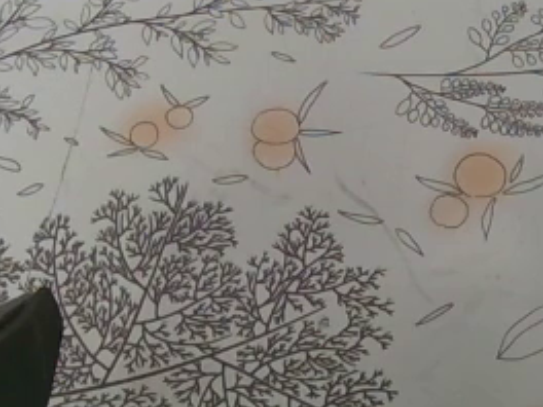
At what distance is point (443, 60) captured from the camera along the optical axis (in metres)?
0.19

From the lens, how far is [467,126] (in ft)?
0.60

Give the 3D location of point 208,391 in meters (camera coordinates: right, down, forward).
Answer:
(-0.013, 0.040, 0.171)

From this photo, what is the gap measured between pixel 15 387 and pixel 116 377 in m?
0.04

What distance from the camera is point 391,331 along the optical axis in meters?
0.17

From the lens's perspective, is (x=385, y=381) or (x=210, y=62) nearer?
(x=385, y=381)

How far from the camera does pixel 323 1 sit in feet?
0.64

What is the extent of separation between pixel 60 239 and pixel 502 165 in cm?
10.0

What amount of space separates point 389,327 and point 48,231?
0.258 feet

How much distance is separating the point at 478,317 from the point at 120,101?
0.10 meters

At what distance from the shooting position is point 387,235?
177mm

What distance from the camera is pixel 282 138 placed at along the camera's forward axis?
0.608 ft

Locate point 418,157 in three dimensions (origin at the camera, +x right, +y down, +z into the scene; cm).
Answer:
(3.3, -1.0, 18.2)

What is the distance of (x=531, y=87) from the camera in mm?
184

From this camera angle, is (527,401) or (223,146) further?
(223,146)

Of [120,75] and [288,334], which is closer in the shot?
[288,334]

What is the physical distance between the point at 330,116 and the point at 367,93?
0.033ft

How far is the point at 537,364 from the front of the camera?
167 mm

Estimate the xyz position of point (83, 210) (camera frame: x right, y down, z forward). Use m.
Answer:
(-0.042, 0.002, 0.184)

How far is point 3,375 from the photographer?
0.13 meters
